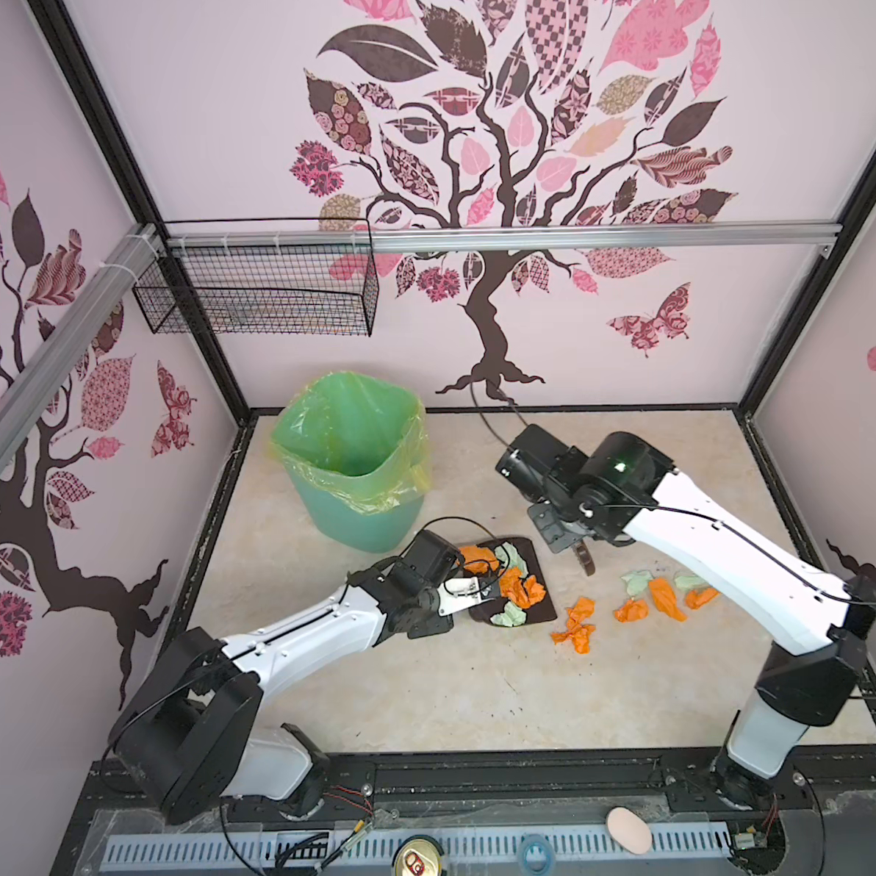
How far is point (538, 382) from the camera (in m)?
1.24
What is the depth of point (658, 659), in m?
0.88
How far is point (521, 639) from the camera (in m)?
0.90
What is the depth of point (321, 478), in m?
0.80
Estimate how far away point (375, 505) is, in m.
0.84
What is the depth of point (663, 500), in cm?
47.4
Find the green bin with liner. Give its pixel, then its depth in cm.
(353, 448), 107.5 cm
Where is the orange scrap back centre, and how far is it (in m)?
(577, 615), 0.901 m
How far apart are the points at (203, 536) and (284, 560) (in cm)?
21.7
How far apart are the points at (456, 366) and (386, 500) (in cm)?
46.7
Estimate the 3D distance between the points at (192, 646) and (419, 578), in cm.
28.2
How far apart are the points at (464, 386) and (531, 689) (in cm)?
66.9
